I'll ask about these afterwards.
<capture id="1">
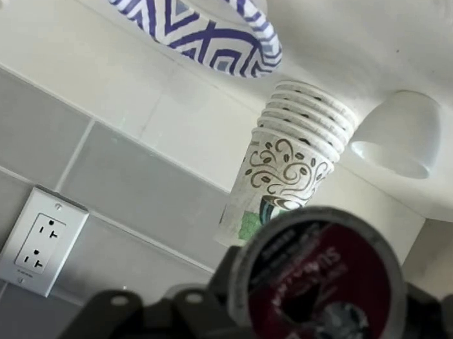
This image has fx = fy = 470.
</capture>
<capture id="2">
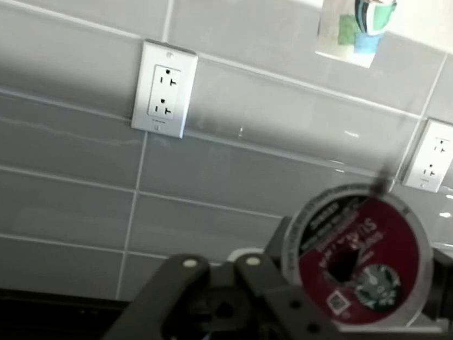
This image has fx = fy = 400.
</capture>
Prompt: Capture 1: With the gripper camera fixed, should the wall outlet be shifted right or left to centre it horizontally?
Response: right

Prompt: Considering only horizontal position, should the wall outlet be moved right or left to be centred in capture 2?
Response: left

